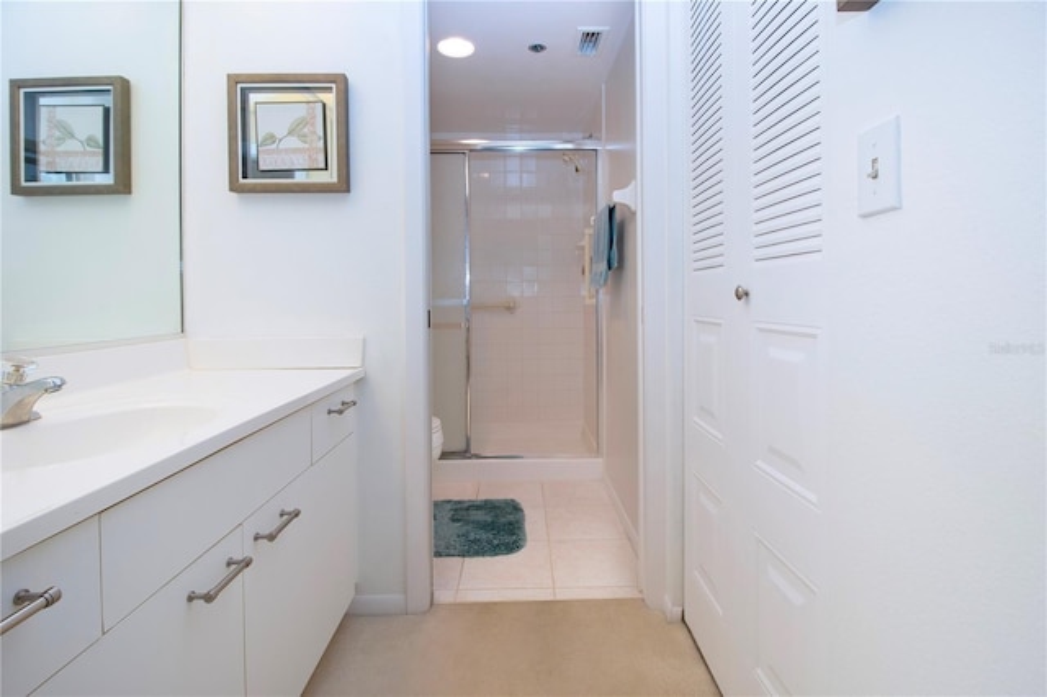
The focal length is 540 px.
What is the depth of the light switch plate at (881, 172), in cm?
72.9
